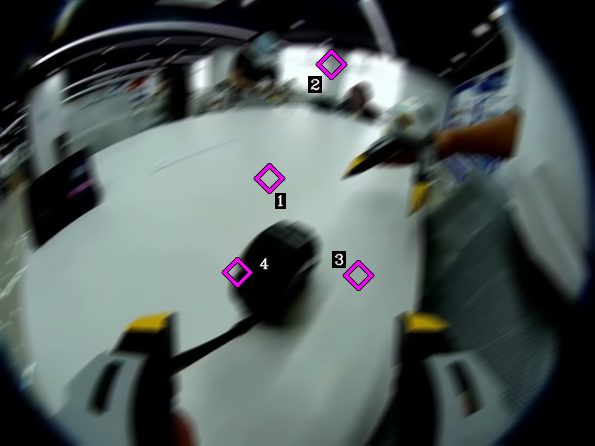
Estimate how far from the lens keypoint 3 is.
It's roughly 0.236 m from the lens.
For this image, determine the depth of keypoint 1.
Close to 0.399 m.
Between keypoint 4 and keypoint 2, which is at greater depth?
Farther: keypoint 2
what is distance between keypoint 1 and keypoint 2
My estimate is 5.665 m.
